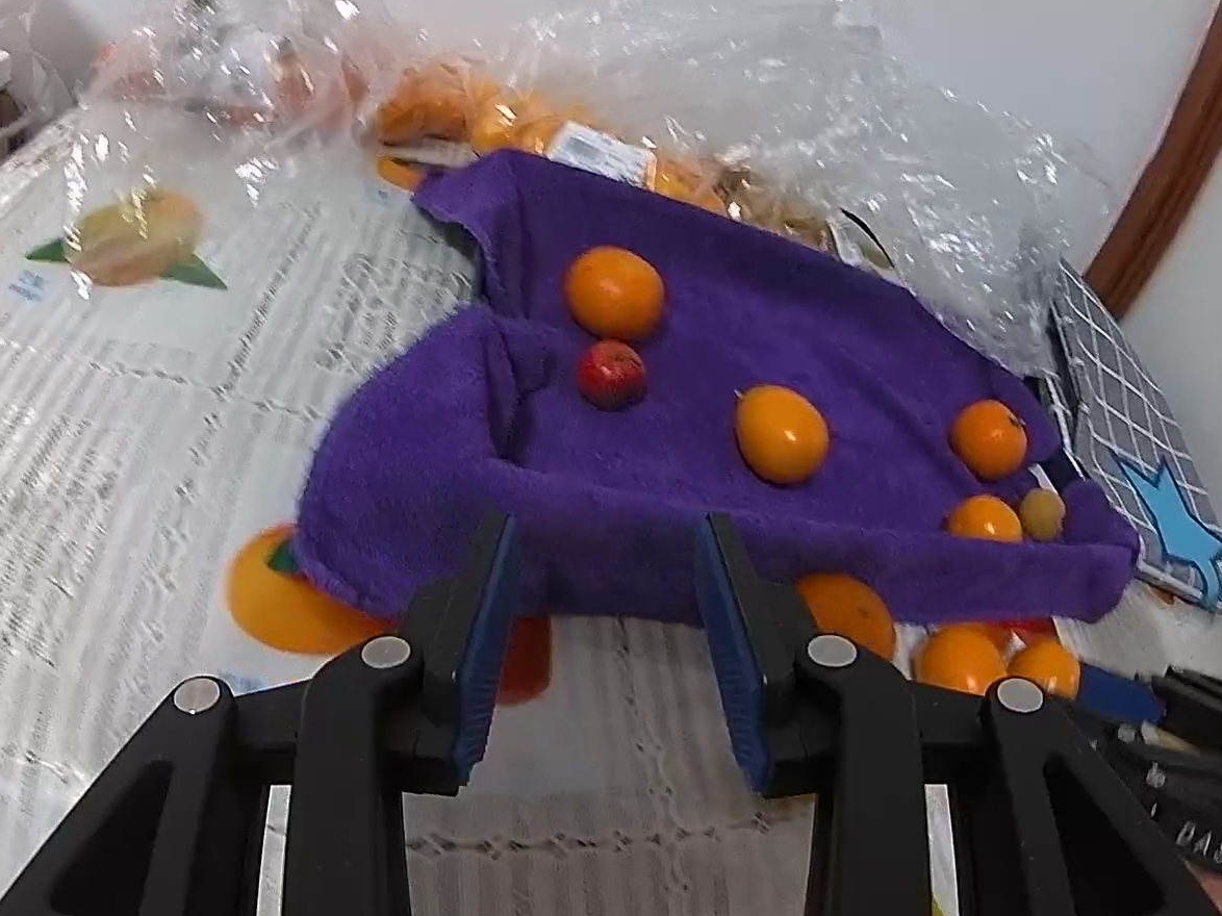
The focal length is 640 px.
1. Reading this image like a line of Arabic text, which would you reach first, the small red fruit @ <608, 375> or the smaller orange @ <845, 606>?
The smaller orange.
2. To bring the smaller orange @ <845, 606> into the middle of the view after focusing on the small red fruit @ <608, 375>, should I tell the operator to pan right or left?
Right.
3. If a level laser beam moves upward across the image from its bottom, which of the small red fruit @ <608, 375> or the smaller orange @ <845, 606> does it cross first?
The smaller orange.
